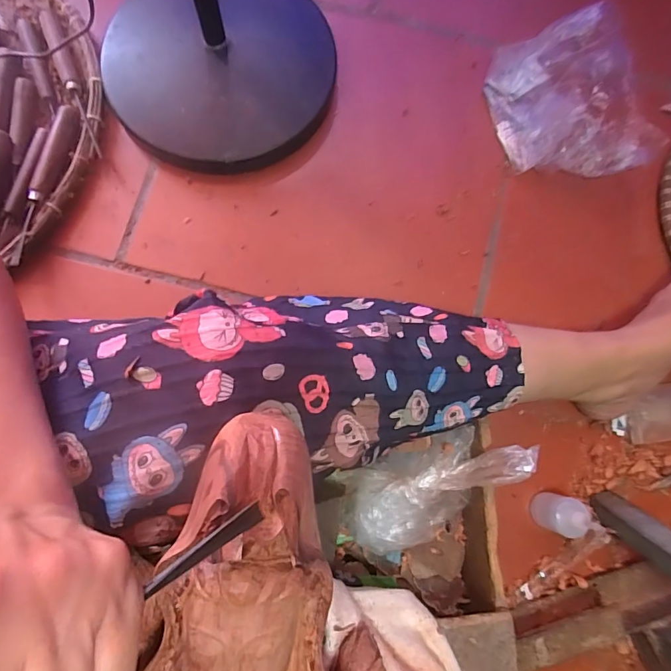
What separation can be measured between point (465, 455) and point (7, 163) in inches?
22.31

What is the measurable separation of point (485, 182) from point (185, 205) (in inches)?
13.86

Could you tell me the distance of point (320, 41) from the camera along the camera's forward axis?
0.53 meters

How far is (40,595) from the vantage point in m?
0.12

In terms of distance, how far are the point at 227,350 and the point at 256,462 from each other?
0.06m

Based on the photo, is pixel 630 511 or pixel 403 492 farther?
pixel 630 511

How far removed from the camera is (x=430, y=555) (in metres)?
0.39

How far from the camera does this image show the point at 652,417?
47.2 centimetres

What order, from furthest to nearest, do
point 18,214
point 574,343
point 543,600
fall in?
point 18,214 → point 543,600 → point 574,343

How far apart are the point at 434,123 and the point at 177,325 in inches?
18.05

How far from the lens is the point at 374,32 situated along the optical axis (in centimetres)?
56.7

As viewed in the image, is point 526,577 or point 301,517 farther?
point 526,577

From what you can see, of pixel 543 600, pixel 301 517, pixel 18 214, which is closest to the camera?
pixel 301 517

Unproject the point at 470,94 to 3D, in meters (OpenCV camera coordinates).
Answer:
(0.164, -0.294, 0.559)

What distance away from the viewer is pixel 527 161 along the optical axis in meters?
0.53

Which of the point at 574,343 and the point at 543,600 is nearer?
the point at 574,343

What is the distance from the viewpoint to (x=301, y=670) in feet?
0.68

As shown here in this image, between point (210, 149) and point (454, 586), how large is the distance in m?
0.50

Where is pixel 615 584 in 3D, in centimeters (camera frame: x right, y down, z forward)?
(27.4, 24.5, 43.8)

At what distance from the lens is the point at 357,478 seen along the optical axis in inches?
15.18

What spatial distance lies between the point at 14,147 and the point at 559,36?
0.60 metres

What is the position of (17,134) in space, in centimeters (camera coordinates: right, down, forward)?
(-35.2, -22.2, 49.6)

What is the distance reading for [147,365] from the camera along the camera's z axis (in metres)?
0.22
